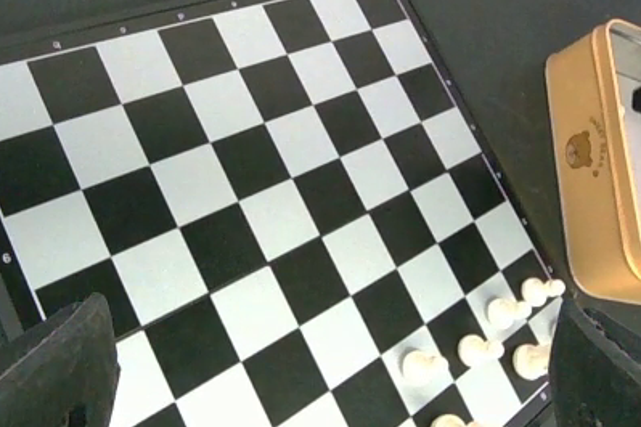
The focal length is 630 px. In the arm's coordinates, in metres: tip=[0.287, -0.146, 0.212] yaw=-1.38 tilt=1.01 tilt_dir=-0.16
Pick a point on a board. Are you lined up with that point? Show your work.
Board: at (259, 166)
Where the gripper would land if lowered vertically: (113, 398)
Error right in the image ≈ 0.053 m
Error up in the image ≈ 0.107 m
Image right, in the arm's axes = (cos(yaw), sin(yaw)) = (cos(-1.38), sin(-1.38)) = (0.190, -0.982)
Image up, in the arm's axes = (-sin(yaw), cos(yaw)) = (0.982, 0.190)
Move = error right × image right + error up × image up = 0.053 × (0.190, -0.982) + 0.107 × (0.982, 0.190) = (0.115, -0.032) m
Target = tip + move = (0.287, -0.146) + (0.115, -0.032) = (0.402, -0.178) m
Distance to move = √(0.115² + (-0.032)²) = 0.119 m
Lined up (within 0.02 m)? 0.119 ≥ 0.02, so no
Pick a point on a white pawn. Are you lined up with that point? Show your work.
White pawn: at (477, 350)
Where the gripper would land if lowered vertically: (113, 398)
Error right in the image ≈ 0.173 m
Error up in the image ≈ 0.028 m
Image right, in the arm's axes = (cos(yaw), sin(yaw)) = (cos(-1.38), sin(-1.38)) = (0.190, -0.982)
Image up, in the arm's axes = (-sin(yaw), cos(yaw)) = (0.982, 0.190)
Move = error right × image right + error up × image up = 0.173 × (0.190, -0.982) + 0.028 × (0.982, 0.190) = (0.060, -0.165) m
Target = tip + move = (0.287, -0.146) + (0.060, -0.165) = (0.347, -0.311) m
Distance to move = √(0.060² + (-0.165)²) = 0.176 m
Lined up (within 0.02 m)? 0.176 ≥ 0.02, so no
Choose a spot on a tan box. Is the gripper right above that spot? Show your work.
Tan box: at (627, 175)
Where the gripper would land if lowered vertically: (113, 398)
Error right in the image ≈ 0.273 m
Error up in the image ≈ 0.130 m
Image right, in the arm's axes = (cos(yaw), sin(yaw)) = (cos(-1.38), sin(-1.38)) = (0.190, -0.982)
Image up, in the arm's axes = (-sin(yaw), cos(yaw)) = (0.982, 0.190)
Move = error right × image right + error up × image up = 0.273 × (0.190, -0.982) + 0.130 × (0.982, 0.190) = (0.180, -0.243) m
Target = tip + move = (0.287, -0.146) + (0.180, -0.243) = (0.467, -0.389) m
Distance to move = √(0.180² + (-0.243)²) = 0.302 m
Lined up (within 0.02 m)? 0.302 ≥ 0.02, so no
